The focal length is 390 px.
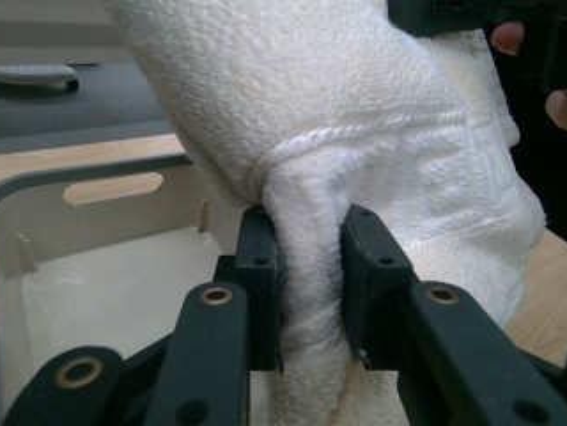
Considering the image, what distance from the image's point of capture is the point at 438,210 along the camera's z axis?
0.125 metres

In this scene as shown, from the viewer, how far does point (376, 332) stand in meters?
0.080

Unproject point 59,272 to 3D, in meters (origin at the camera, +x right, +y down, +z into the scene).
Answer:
(-0.194, 0.051, 0.324)

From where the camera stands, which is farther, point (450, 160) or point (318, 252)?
point (450, 160)

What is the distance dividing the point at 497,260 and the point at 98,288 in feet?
0.991

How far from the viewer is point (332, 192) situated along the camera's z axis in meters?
0.095

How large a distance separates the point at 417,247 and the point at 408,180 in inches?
0.82

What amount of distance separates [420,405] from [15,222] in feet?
1.057

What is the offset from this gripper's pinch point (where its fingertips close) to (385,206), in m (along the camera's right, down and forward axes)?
(0.026, -0.009, 0.003)

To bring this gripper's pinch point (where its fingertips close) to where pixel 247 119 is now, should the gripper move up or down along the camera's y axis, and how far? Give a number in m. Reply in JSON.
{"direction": "up", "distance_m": 0.029}

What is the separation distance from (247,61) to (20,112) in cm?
180.7

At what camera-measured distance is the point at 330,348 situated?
0.295 feet

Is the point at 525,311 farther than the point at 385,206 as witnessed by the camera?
Yes

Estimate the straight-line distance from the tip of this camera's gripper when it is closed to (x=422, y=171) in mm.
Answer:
45

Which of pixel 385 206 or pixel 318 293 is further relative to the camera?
pixel 385 206

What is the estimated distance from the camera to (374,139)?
0.107 m

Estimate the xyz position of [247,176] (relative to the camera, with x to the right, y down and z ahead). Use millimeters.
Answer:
(-9, -9, 96)

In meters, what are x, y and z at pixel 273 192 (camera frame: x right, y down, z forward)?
(-0.002, -0.005, 0.092)

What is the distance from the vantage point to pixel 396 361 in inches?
3.24

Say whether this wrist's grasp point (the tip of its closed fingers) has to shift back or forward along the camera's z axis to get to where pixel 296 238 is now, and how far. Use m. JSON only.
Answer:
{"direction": "back", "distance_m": 0.023}

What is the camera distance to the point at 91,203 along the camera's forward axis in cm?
32.6

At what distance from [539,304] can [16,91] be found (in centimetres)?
198.0

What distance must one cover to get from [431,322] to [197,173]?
0.325 meters

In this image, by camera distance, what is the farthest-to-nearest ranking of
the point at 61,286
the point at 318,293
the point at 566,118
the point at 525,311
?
the point at 525,311
the point at 61,286
the point at 566,118
the point at 318,293

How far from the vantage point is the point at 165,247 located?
37.3 centimetres

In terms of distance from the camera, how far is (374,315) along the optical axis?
0.079 m

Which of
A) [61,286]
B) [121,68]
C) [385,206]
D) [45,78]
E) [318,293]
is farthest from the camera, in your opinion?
[121,68]
